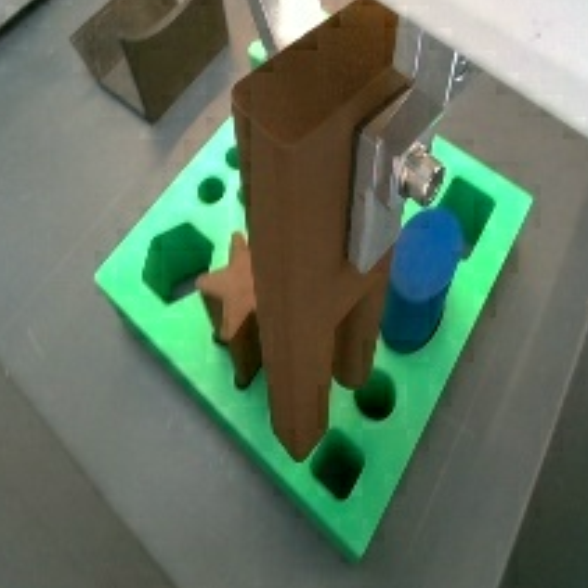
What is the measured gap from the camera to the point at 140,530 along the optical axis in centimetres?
29.4

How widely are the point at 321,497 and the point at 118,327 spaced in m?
0.202

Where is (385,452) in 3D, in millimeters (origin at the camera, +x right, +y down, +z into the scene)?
(54, 70, 252)

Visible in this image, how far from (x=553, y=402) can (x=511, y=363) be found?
0.034 m

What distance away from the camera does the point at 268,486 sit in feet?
0.978

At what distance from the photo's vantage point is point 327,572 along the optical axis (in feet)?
0.902

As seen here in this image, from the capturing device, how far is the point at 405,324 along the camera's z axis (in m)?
0.253

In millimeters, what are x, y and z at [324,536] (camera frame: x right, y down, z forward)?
(20, 119, 283)

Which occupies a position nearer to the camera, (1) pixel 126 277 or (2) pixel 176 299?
(1) pixel 126 277

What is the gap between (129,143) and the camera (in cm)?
43.4

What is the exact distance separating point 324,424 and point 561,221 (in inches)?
10.81

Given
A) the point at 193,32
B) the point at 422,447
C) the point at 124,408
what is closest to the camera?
the point at 422,447

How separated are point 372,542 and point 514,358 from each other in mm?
148

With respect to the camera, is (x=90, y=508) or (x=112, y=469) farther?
(x=112, y=469)

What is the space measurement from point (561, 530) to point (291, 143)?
0.241m

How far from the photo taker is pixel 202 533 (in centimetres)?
29.0

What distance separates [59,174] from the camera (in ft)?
1.391

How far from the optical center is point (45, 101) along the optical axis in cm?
46.6

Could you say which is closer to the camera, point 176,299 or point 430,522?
point 430,522

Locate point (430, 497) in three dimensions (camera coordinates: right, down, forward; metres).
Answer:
(0.091, 0.102, 0.287)

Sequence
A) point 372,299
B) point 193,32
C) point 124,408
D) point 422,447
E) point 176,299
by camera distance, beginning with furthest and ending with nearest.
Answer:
point 193,32 → point 176,299 → point 124,408 → point 422,447 → point 372,299

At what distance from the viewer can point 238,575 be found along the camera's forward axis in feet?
0.913

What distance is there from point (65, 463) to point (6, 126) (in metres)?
0.298
